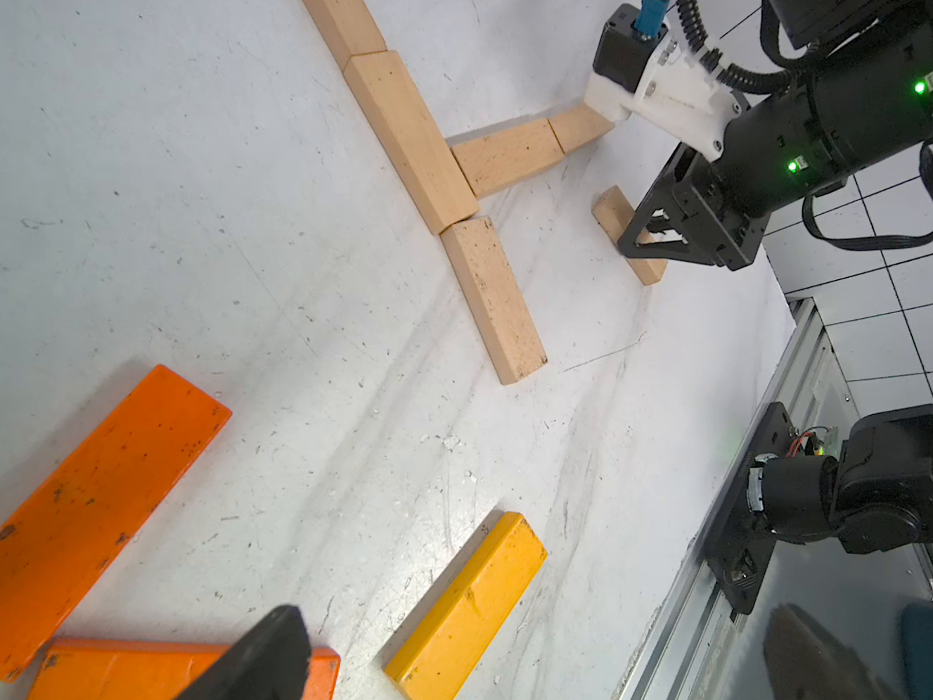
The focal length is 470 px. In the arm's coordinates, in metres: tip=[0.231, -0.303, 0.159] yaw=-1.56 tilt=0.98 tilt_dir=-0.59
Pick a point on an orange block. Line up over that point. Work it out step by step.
Orange block: at (3, 603)
Where the gripper would land: (311, 564)
Offset right in the picture ≈ -0.087 m
Offset up in the picture ≈ -0.002 m
Picture right, in the arm's axes = (cos(yaw), sin(yaw)) = (cos(-1.56), sin(-1.56)) = (0.011, -1.000)
Picture up, in the arm's axes = (-sin(yaw), cos(yaw)) = (1.000, 0.011)
Move = offset right * picture right + offset up * picture up = -0.087 * (0.011, -1.000) + (-0.002) * (1.000, 0.011) = (-0.003, 0.087) m
Goal = tip + move = (0.231, -0.303) + (-0.003, 0.087) = (0.228, -0.216) m
Distance to move = sqrt((-0.003)^2 + 0.087^2) = 0.087 m
Lined up before the move (within 0.02 m)? 0.087 >= 0.02, so no
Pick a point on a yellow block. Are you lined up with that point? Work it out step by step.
Yellow block: at (429, 670)
Where the gripper would land: (311, 564)
Offset right in the picture ≈ 0.050 m
Offset up in the picture ≈ -0.043 m
Picture right, in the arm's axes = (cos(yaw), sin(yaw)) = (cos(-1.56), sin(-1.56)) = (0.011, -1.000)
Picture up, in the arm's axes = (-sin(yaw), cos(yaw)) = (1.000, 0.011)
Move = offset right * picture right + offset up * picture up = 0.050 * (0.011, -1.000) + (-0.043) * (1.000, 0.011) = (-0.042, -0.050) m
Goal = tip + move = (0.231, -0.303) + (-0.042, -0.050) = (0.189, -0.353) m
Distance to move = sqrt((-0.042)^2 + (-0.050)^2) = 0.065 m
Lined up (within 0.02 m)? 0.065 >= 0.02, so no
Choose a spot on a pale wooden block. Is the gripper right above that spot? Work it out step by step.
Pale wooden block: at (471, 243)
Where the gripper would land: (311, 564)
Offset right in the picture ≈ 0.062 m
Offset up in the picture ≈ 0.153 m
Picture right, in the arm's axes = (cos(yaw), sin(yaw)) = (cos(-1.56), sin(-1.56)) = (0.011, -1.000)
Picture up, in the arm's axes = (-sin(yaw), cos(yaw)) = (1.000, 0.011)
Move = offset right * picture right + offset up * picture up = 0.062 * (0.011, -1.000) + 0.153 * (1.000, 0.011) = (0.154, -0.060) m
Goal = tip + move = (0.231, -0.303) + (0.154, -0.060) = (0.385, -0.363) m
Distance to move = sqrt(0.154^2 + (-0.060)^2) = 0.165 m
Lined up (within 0.02 m)? 0.165 >= 0.02, so no
